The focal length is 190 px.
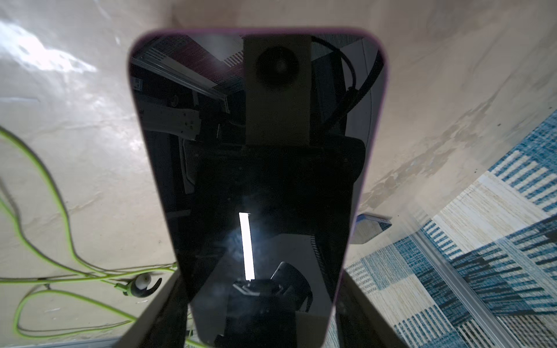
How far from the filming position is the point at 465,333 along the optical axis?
1.686 ft

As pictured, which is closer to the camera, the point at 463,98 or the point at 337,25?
the point at 337,25

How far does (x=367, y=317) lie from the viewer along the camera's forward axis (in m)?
0.06

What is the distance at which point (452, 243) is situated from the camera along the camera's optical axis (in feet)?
1.82

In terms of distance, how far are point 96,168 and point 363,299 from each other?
0.408ft

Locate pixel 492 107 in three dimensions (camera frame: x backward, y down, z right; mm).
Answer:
(-192, -56, 221)

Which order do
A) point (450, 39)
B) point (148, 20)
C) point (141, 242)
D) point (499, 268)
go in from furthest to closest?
point (499, 268)
point (141, 242)
point (450, 39)
point (148, 20)

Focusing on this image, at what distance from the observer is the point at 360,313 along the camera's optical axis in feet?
0.22

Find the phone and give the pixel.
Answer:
(256, 150)

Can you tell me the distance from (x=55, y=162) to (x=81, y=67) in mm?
45

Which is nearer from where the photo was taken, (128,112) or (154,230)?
(128,112)

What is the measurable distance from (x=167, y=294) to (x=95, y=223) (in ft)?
0.24

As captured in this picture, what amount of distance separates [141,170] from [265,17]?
89mm

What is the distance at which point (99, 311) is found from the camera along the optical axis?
0.20m

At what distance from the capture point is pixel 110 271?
0.510 ft

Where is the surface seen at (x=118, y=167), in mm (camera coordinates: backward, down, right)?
(-94, -1, -73)

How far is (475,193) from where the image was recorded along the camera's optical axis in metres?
0.45

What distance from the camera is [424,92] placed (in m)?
0.14
